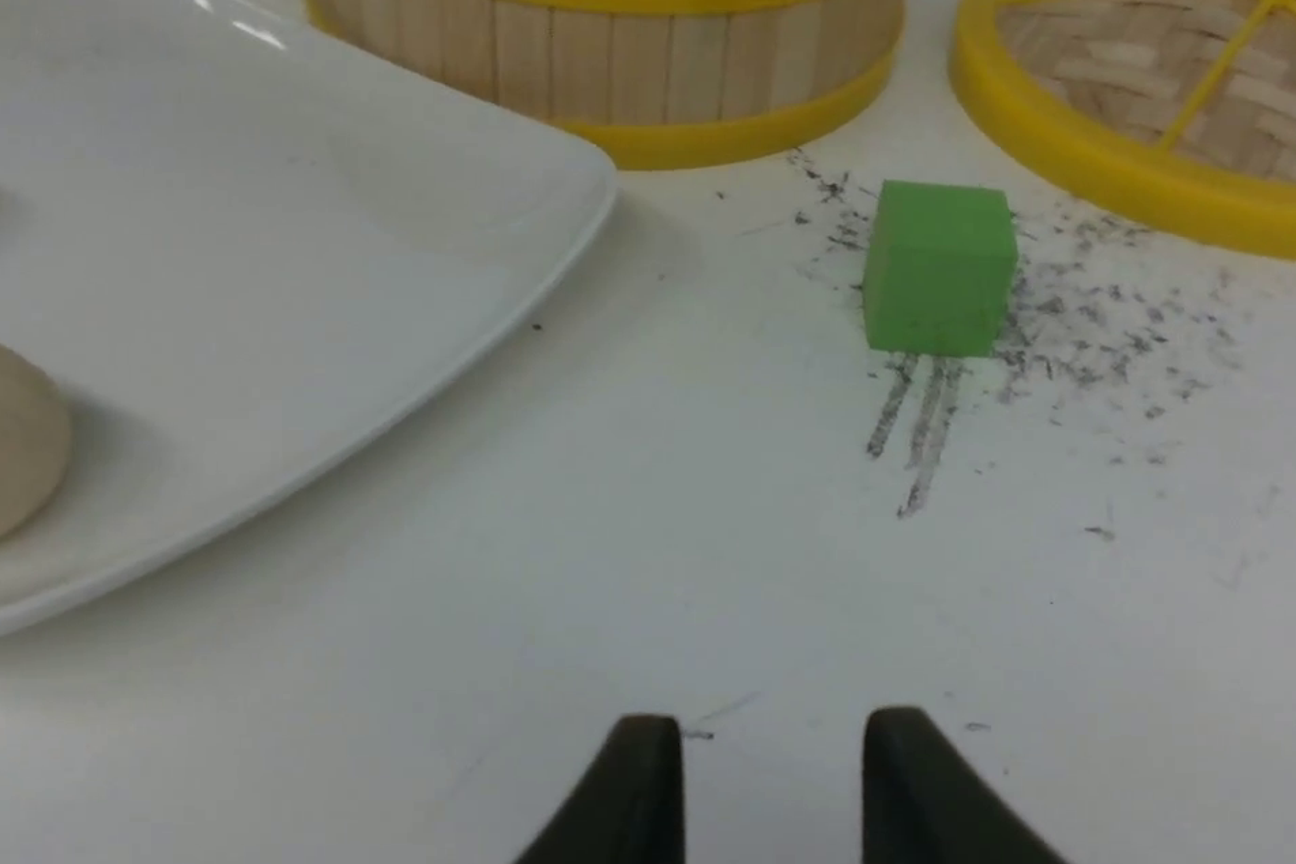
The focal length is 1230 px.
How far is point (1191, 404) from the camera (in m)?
0.343
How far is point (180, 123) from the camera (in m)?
0.394
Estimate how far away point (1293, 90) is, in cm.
42.2
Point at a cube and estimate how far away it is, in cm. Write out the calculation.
Pixel: (941, 260)
Edge pixels: (932, 353), (948, 186)
Apparent size = sqrt((948 - 932)^2 + (353 - 186)^2) = 168 px
Physical size: about 4.7 cm
Depth = focal length * physical size / apparent size = 1230 * 4.7 / 168 = 34.4 cm
